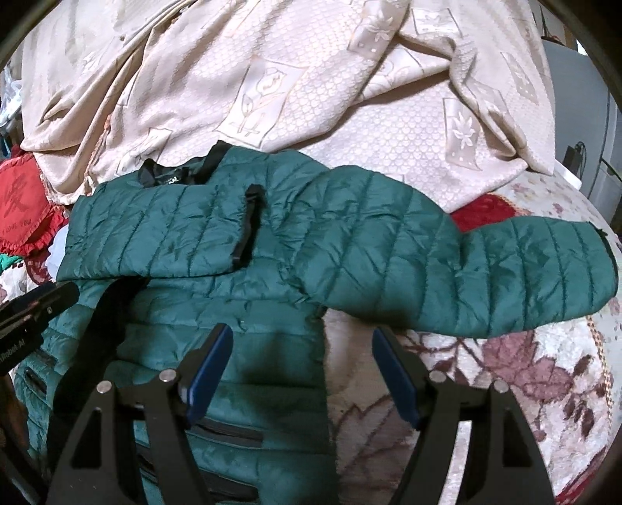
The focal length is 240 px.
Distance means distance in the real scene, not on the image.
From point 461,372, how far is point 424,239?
0.488 feet

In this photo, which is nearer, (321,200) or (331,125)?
(321,200)

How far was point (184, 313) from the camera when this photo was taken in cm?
20.4

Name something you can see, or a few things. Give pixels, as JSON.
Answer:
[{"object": "floral bedspread", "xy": [505, 369]}]

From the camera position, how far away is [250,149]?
1.077 feet

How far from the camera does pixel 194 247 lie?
0.796 feet

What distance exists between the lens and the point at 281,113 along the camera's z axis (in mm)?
323

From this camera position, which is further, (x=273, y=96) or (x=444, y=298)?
(x=273, y=96)

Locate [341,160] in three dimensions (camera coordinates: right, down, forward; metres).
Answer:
(0.065, -0.166, 0.347)

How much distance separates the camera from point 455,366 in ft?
0.585

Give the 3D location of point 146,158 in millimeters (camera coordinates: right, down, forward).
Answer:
(-291, -202, 348)

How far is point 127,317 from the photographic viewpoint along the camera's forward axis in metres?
0.205

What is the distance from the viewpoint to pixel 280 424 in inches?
5.29

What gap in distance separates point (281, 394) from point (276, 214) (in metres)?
0.201

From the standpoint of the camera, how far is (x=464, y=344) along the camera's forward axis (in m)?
0.195

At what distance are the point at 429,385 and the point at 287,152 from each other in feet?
1.062

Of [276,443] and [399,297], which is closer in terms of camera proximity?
[276,443]

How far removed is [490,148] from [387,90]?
229mm
